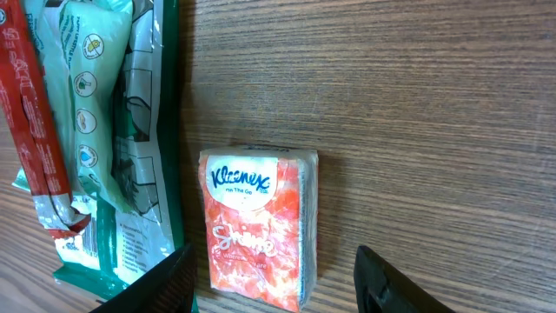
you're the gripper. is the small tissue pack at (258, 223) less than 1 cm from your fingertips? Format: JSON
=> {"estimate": false}
